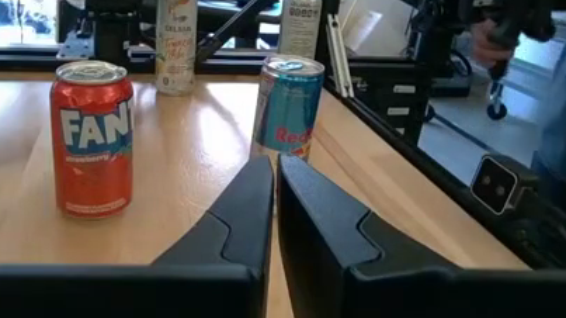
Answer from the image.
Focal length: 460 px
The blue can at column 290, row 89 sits 258 mm from the gripper's fingertips.
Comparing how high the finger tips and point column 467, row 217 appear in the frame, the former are higher.
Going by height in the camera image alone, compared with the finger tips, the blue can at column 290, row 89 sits higher.
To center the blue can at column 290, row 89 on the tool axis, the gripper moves 39 mm to the right and 66 mm down.
